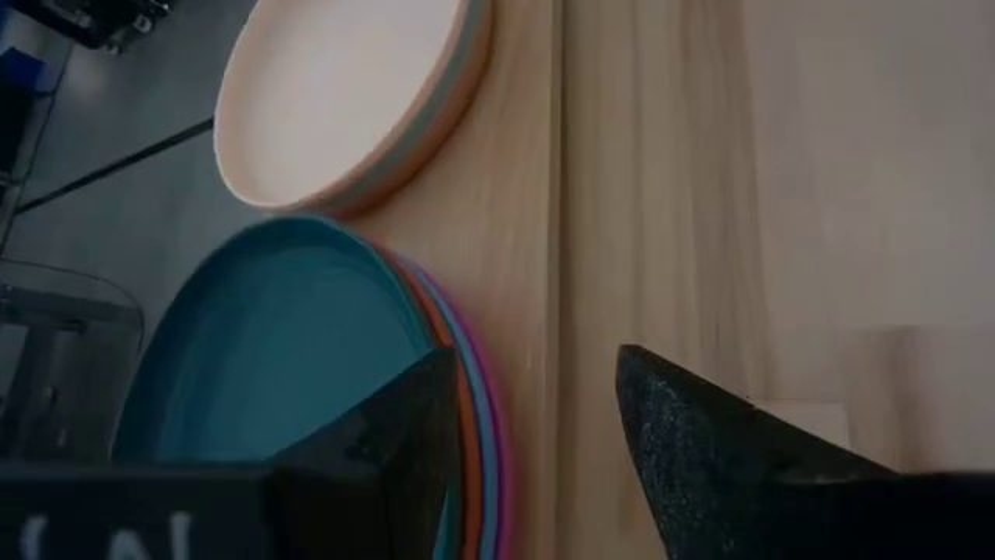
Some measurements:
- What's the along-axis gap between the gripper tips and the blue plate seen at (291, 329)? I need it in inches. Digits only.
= 3.8
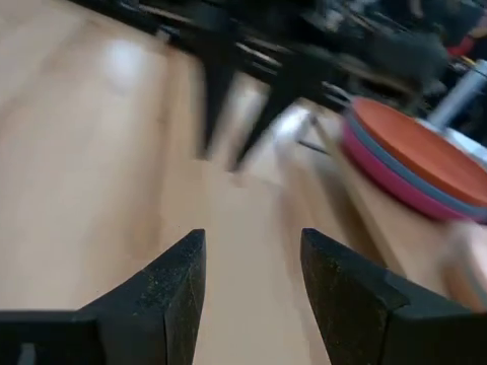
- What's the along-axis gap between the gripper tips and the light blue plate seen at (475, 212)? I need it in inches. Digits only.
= 7.7
